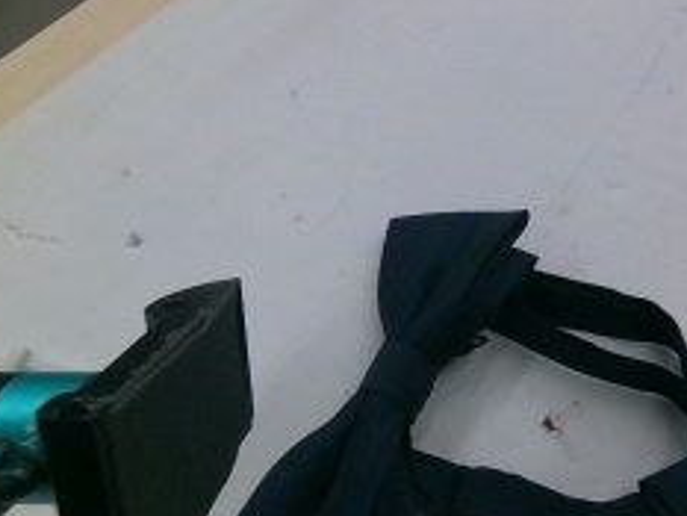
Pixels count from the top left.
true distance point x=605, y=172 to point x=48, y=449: 19.9 centimeters
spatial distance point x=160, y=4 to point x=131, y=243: 14.9 centimeters
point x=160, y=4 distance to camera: 33.1 centimeters
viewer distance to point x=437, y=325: 17.5 centimeters
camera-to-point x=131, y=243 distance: 24.0 centimeters
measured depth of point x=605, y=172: 21.7 centimeters
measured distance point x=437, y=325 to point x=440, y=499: 4.6 centimeters
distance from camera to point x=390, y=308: 18.9 centimeters
